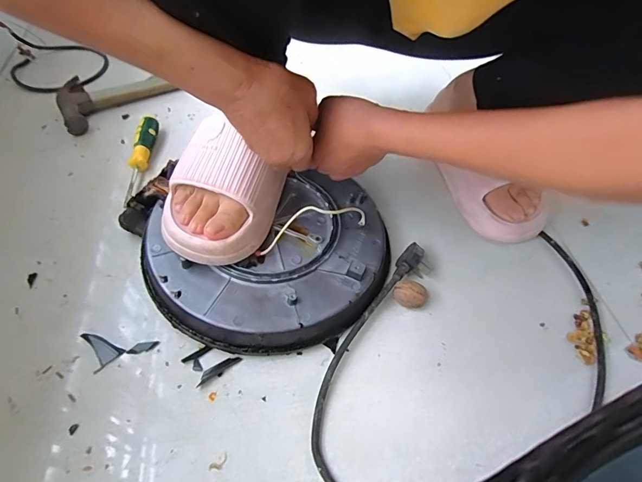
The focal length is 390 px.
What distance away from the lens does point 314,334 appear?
1.249 feet

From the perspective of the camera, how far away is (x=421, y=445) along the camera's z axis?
34.3cm

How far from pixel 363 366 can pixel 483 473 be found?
0.13 meters

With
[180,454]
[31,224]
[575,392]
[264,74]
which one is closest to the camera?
[264,74]

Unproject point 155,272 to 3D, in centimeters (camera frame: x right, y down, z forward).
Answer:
(-16.8, 3.2, 39.5)

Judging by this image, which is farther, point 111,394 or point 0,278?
point 0,278

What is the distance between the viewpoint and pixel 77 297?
421mm

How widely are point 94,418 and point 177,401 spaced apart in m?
0.07

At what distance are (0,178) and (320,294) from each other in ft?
1.57

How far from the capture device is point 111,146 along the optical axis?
57.5 centimetres

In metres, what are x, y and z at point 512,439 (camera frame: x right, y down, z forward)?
(0.169, 0.175, 0.344)

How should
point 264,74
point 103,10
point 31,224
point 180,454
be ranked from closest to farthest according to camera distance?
1. point 103,10
2. point 264,74
3. point 180,454
4. point 31,224

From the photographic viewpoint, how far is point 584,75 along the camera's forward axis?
390mm

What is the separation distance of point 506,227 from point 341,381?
0.28 m

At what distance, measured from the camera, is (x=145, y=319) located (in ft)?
1.34

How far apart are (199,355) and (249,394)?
0.211ft

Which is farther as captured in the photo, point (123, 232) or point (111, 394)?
point (123, 232)

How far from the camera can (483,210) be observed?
48.7 cm

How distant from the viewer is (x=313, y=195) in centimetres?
47.8

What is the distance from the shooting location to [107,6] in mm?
226

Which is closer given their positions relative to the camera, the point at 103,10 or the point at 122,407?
the point at 103,10

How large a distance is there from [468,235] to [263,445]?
33.9 cm

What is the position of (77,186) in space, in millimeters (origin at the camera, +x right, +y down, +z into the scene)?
(-329, -74, 528)
